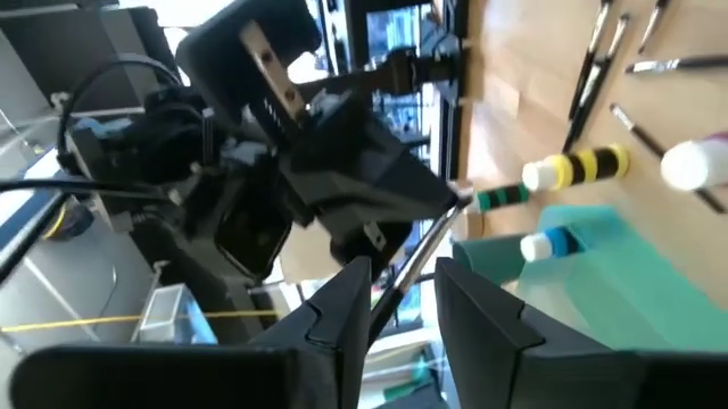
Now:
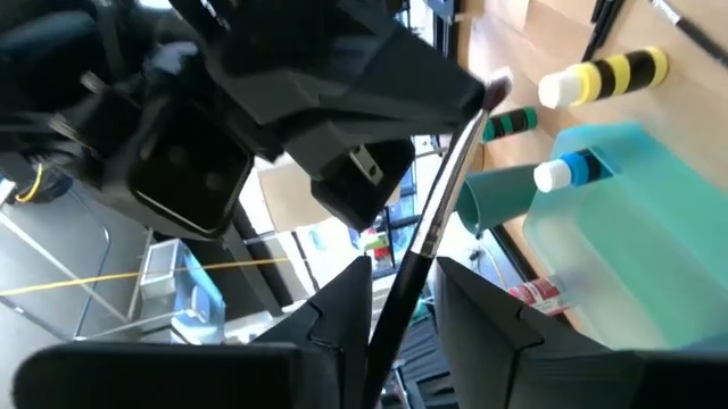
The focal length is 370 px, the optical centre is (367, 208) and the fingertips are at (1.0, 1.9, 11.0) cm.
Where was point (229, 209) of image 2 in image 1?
[270, 261]
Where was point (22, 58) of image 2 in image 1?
[140, 148]
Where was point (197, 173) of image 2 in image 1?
[251, 232]
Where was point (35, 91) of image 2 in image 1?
[145, 170]
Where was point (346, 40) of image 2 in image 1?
[369, 153]
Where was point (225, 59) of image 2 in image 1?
[293, 162]
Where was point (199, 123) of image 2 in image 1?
[257, 199]
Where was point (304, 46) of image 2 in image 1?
[342, 157]
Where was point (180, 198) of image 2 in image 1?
[238, 252]
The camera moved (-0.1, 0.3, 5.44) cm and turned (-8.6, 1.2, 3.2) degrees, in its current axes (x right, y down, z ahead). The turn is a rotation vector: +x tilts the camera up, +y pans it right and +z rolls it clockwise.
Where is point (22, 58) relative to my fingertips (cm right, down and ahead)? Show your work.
Same point in image 1: (140, 148)
Lens distortion: small
With the camera's turn undone = (140, 148) rotated by (8.6, -1.2, -3.2) degrees = (116, 102)
Shift in x = 116 − 22 = 94 px
Pixels from centre = 116 − 367 = -251 px
Depth = (focal length × move right − pixels from centre × move ahead) ÷ shift = (370 × (-0.1) − (-251) × 5.44) ÷ 94 = (-37 − (-1365.44)) ÷ 94 = 1328.44 ÷ 94 = 14.1 cm
Right of the camera ≈ -13.3 cm
Down from the camera ≈ -5.8 cm
From the fingertips = (right, down, depth) − fingertips = (-13.3, -5.8, 14.1) − (1.0, 1.9, 11.0) = (-14.3, -7.7, 3.1) cm
If I closed now, would that point be between the fingertips? no
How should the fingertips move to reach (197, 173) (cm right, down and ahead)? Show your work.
Same point in image 1: (251, 232)
Lens distortion: small
With the camera's turn undone = (251, 232) rotated by (8.6, -1.2, -3.2) degrees = (242, 183)
Shift in x = 242 − 197 = 45 px
Pixels from centre = 242 − 367 = -125 px
Depth = (focal length × move right − pixels from centre × move ahead) ÷ shift = (370 × (-0.1) − (-125) × 5.44) ÷ 45 = (-37 − (-680)) ÷ 45 = 643 ÷ 45 = 14.3 cm
Right of the camera = (x − centre x) × depth ÷ focal length = (197 − 367) × 14.3 ÷ 370 = -6.6 cm
Down from the camera = (y − centre y) × depth ÷ focal length = (173 − 208) × 14.3 ÷ 370 = -1.4 cm
From the fingertips = (right, down, depth) − fingertips = (-6.6, -1.4, 14.3) − (1.0, 1.9, 11.0) = (-7.6, -3.3, 3.3) cm
If I closed now, would that point be between the fingertips? no
